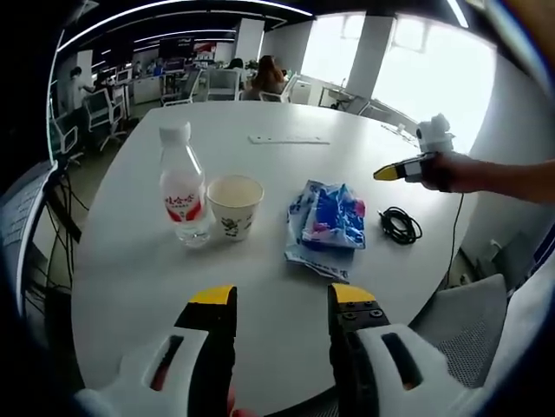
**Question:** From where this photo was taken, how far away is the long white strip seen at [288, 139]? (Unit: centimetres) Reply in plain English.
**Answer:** The z-distance from the camera to the long white strip seen at [288, 139] is 57.2 centimetres.

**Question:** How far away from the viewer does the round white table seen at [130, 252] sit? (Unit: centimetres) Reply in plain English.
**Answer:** Looking through the camera, the round white table seen at [130, 252] is about 20.4 centimetres away.

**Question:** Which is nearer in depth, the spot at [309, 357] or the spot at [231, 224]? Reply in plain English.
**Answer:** In the comparison between the spot at [309, 357] and the spot at [231, 224], the closer to the camera is the spot at [309, 357].

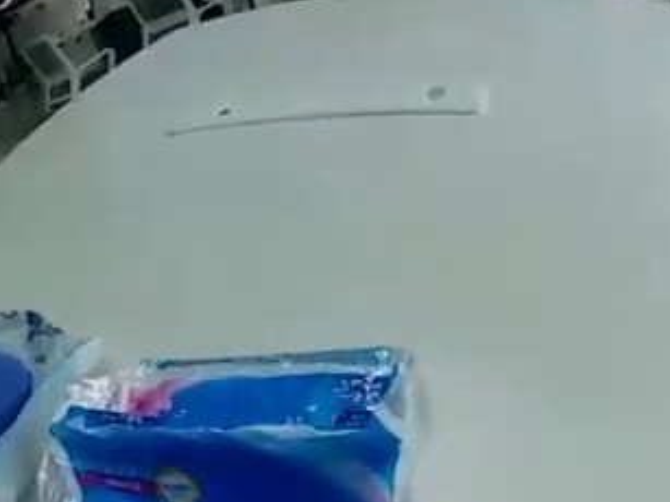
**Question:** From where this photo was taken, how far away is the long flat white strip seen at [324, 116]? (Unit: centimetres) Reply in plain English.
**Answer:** The z-distance from the camera to the long flat white strip seen at [324, 116] is 36.4 centimetres.

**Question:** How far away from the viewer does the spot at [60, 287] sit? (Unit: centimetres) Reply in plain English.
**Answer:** Looking through the camera, the spot at [60, 287] is about 27.6 centimetres away.

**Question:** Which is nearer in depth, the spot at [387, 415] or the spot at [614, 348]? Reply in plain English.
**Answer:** In the comparison between the spot at [387, 415] and the spot at [614, 348], the closer to the camera is the spot at [387, 415].

